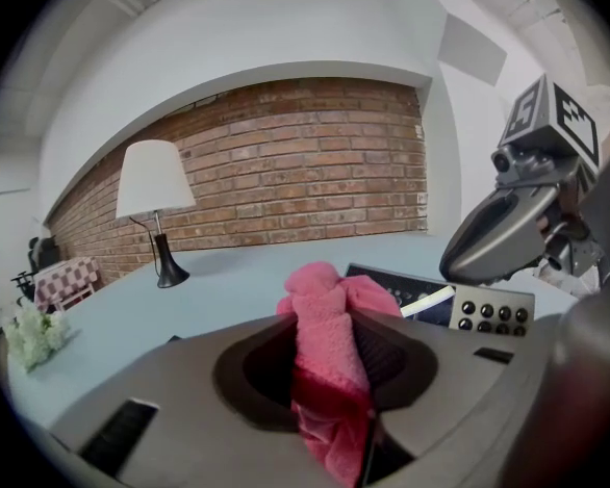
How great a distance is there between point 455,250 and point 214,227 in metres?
0.733

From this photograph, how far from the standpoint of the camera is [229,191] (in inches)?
22.85

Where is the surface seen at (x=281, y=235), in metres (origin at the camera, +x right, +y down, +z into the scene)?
(-0.094, -0.033, 0.622)

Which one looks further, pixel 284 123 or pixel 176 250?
pixel 176 250

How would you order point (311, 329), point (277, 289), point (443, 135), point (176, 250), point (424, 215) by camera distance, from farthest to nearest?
point (176, 250)
point (424, 215)
point (443, 135)
point (277, 289)
point (311, 329)

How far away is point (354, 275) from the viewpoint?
13.8 centimetres

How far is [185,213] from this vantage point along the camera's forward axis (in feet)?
1.993

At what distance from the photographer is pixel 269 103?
0.478 metres

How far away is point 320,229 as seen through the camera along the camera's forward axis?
61.1 centimetres

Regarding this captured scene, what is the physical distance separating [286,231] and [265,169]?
0.841 feet

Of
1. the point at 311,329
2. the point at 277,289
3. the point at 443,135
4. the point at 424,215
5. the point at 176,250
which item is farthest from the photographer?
the point at 176,250

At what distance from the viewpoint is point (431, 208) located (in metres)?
0.551

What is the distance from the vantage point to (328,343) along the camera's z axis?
84mm

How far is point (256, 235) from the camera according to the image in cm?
62.5

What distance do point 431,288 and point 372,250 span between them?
15.10 inches

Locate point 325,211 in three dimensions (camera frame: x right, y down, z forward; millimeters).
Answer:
(78, -125, 593)

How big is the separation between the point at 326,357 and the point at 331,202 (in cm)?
55.8

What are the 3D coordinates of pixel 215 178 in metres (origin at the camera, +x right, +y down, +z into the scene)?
(-0.366, -0.263, 0.566)

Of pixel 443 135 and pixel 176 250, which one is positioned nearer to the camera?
pixel 443 135

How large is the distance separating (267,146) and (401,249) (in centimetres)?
59.8

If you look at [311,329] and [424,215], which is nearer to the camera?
[311,329]

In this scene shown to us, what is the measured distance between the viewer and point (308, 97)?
467mm

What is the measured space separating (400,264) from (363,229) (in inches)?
11.22
